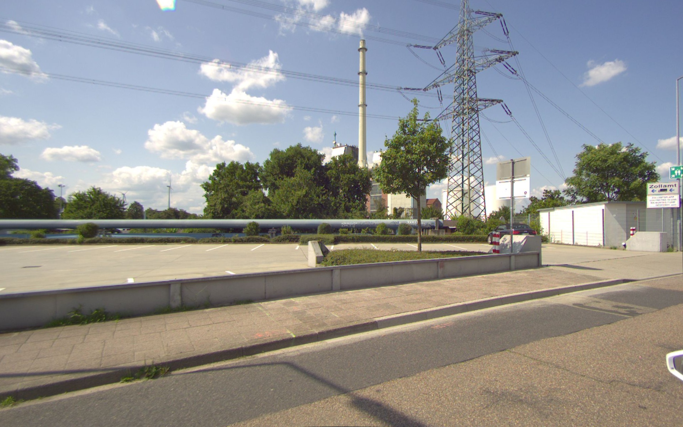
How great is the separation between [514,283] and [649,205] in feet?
66.9

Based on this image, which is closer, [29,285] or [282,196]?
[29,285]

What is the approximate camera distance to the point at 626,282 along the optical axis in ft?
28.3

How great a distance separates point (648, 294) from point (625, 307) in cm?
187

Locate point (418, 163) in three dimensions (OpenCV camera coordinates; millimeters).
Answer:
(2262, -1527, 10599)

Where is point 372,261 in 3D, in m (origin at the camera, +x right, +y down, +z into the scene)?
(0.61, 0.95, 7.63)

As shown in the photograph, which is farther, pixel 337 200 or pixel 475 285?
pixel 337 200

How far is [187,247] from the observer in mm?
20254

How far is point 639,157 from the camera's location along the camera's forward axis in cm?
3928

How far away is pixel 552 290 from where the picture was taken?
25.4 feet

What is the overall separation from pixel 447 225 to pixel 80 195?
55524mm

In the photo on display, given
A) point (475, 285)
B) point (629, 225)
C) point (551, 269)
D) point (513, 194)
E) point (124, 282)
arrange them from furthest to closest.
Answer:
1. point (629, 225)
2. point (513, 194)
3. point (551, 269)
4. point (124, 282)
5. point (475, 285)

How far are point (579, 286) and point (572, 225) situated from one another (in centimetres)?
1860

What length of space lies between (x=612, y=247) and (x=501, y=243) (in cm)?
1038

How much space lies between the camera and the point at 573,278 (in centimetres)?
862

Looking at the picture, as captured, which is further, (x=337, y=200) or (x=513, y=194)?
(x=337, y=200)

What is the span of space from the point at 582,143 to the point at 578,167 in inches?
111

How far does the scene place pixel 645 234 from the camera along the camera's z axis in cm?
1772

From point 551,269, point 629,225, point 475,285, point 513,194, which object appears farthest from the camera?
point 629,225

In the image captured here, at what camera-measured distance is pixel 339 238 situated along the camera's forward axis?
997 inches

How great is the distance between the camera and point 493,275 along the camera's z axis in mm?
8816

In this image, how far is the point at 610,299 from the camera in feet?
22.7

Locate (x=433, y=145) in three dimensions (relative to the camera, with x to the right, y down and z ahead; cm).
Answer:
(268, -202, 1044)
